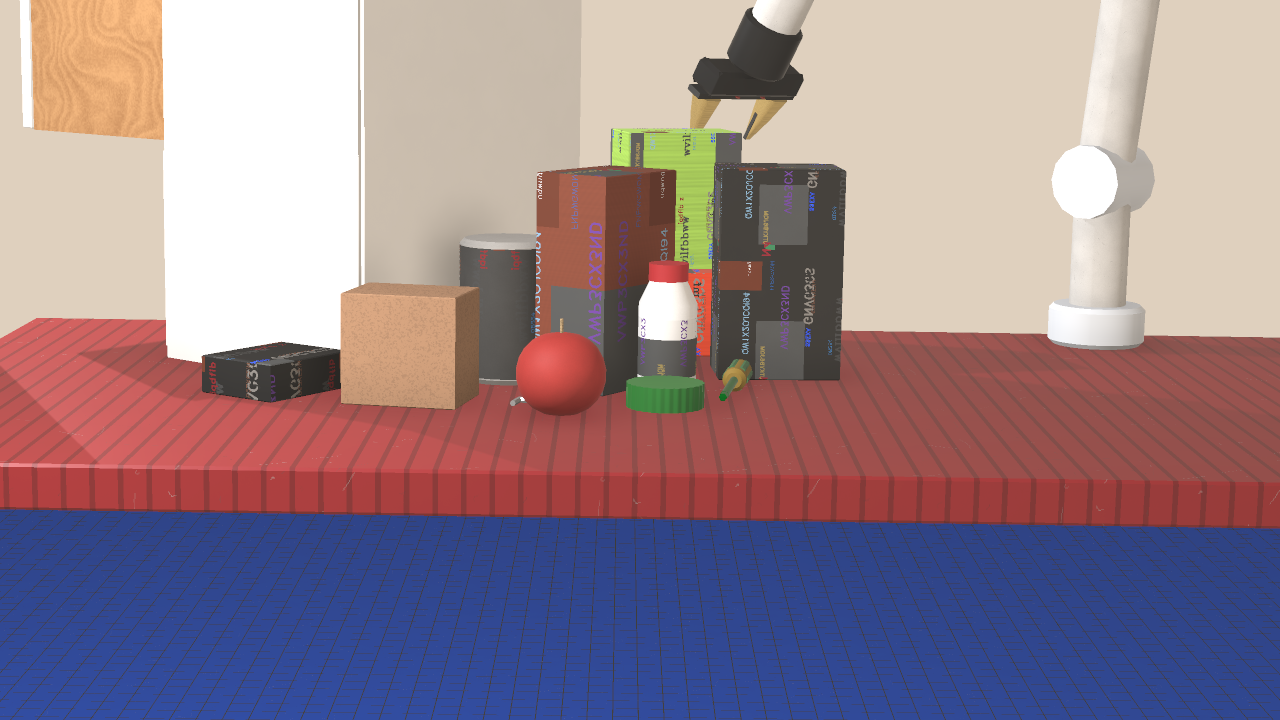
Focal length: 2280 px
Report the point-to-point distance between the bottle at (x=667, y=322) and the box at (x=409, y=345). Tell me briefly.
Roughly 0.6 ft.
Report the point-to-point distance between the cap at (x=665, y=394) and the screwdriver at (x=735, y=377). Tell me briefly.
Roughly 0.3 ft.
What's the real length of the bottle, longest dimension? Tell me briefly.
Roughly 0.3 ft at its longest.
If I'm looking through this camera, how far away is the screwdriver? Answer in a sentence.
The screwdriver sits about 5.7 ft away.
How broad is the box at (x=409, y=345)? Tell me briefly.
Roughly 0.3 ft.
Work out how far the cap is from the camera's viewpoint. Answer in a sentence.
That's 5.4 ft.
Where along the depth axis is the bottle, counting from the camera? Tell me briefly.
Depth: 5.5 ft.
Exceeds 0.2 ft in width: the bottle?
no
